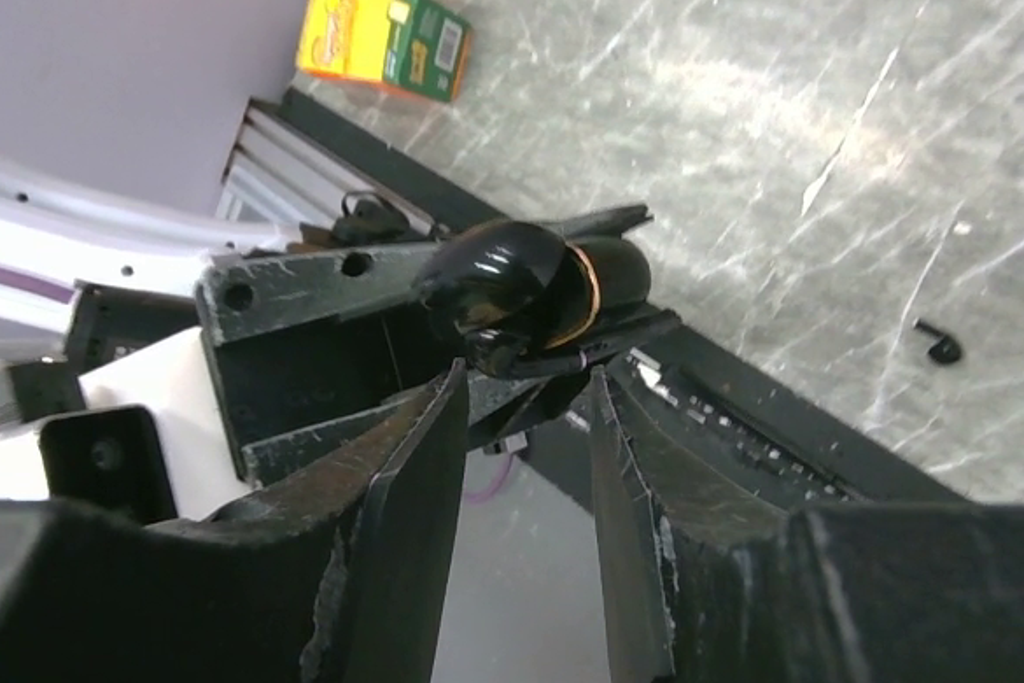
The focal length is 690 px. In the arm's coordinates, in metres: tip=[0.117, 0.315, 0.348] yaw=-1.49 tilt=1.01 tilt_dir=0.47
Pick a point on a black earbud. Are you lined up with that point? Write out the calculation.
Black earbud: at (944, 352)
Where the gripper would land if lowered straight down: (822, 343)
Gap right in the picture ~ 0.068 m
Gap up in the picture ~ -0.004 m
Picture right, in the arm's axes = (cos(yaw), sin(yaw)) = (cos(-1.49), sin(-1.49)) = (0.081, -0.997)
Picture up, in the arm's axes = (-sin(yaw), cos(yaw)) = (0.997, 0.081)
Move = gap right * picture right + gap up * picture up = 0.068 * (0.081, -0.997) + (-0.004) * (0.997, 0.081) = (0.002, -0.068) m
Goal = tip + move = (0.117, 0.315) + (0.002, -0.068) = (0.119, 0.247) m
Distance to move = sqrt(0.002**2 + (-0.068)**2) = 0.068 m
Lined up (within 0.02 m)? 0.068 >= 0.02, so no
